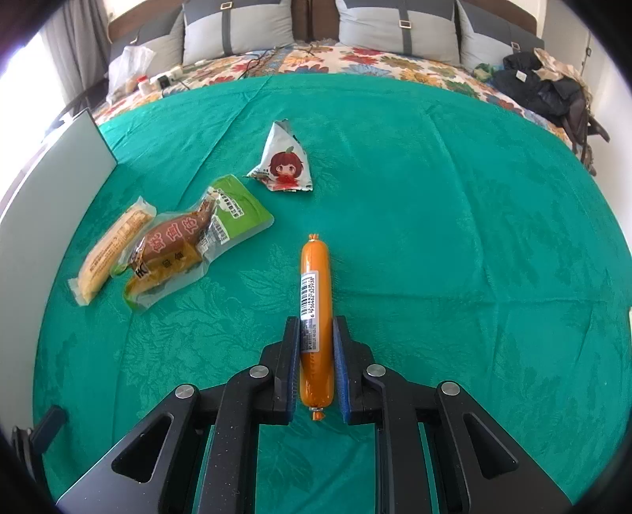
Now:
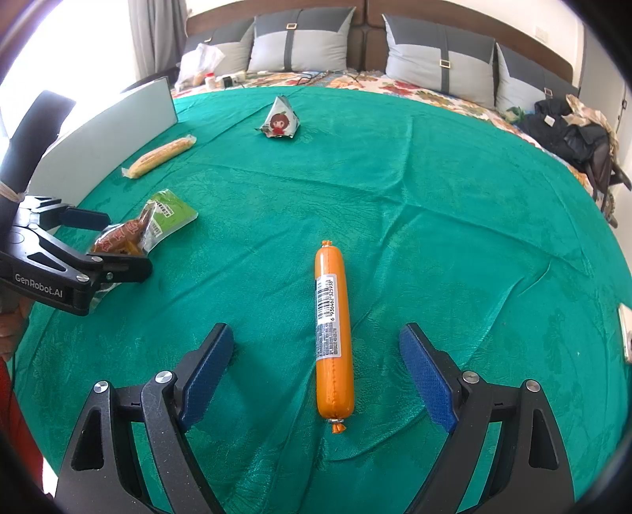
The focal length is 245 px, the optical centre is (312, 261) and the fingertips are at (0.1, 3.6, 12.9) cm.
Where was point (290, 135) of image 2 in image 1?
[309, 186]
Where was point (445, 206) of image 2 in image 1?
[525, 285]
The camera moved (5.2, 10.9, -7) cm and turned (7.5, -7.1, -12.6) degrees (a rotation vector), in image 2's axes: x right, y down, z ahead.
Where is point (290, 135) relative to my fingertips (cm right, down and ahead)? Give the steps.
Match in image 1: (309, 186)
Lens distortion: too large to triangulate
Depth by eye: about 24.2 cm
Right of the camera: about -2.4 cm
Down from the camera: about -13.8 cm
From the fingertips = (right, down, depth) - fingertips = (-2.4, -13.8, 24.2) - (0.1, 3.6, 12.9) = (-2.5, -17.4, 11.3) cm
Is that point where the fingertips would close? no
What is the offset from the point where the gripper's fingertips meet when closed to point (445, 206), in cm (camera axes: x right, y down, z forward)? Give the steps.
Match in image 1: (525, 285)
Lens distortion: too large to triangulate
Depth by eye: about 17.2 cm
Right of the camera: about 10.7 cm
Down from the camera: about -4.4 cm
From the fingertips = (right, down, depth) - fingertips = (10.7, -4.4, 17.2) - (0.1, 3.6, 12.9) = (10.6, -8.0, 4.3) cm
Is that point where the fingertips would close? no
